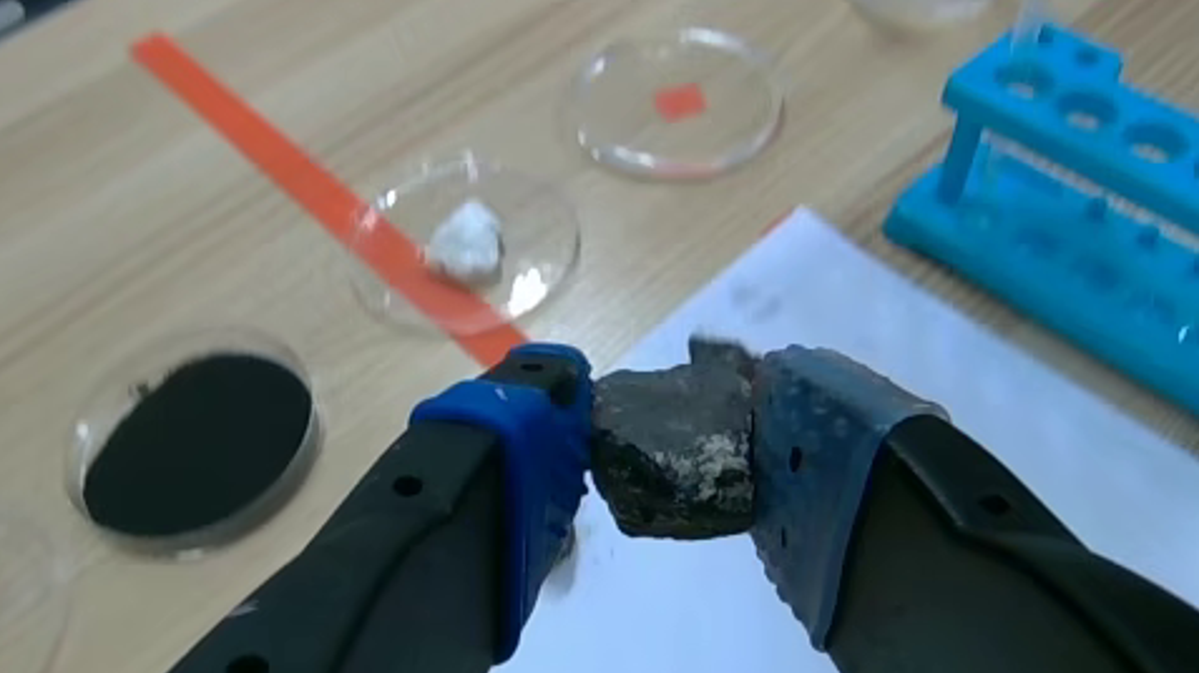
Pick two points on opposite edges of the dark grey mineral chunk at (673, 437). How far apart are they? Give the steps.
Physical span ~ 2.3 cm
Opposite edges: (593, 433), (749, 441)
Span in pixels = sqrt((749 - 593)**2 + (441 - 433)**2) = 156 px
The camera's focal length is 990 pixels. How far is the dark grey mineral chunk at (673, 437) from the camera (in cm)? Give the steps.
Depth = focal length * physical span / span in pixels = 990 * 2.3 / 156 = 14.6 cm
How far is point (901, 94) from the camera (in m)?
0.418
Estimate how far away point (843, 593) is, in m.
0.123
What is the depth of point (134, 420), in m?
0.344
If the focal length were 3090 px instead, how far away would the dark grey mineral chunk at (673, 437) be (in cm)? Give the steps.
Depth = focal length * physical span / span in pixels = 3090 * 2.3 / 156 = 45.6 cm
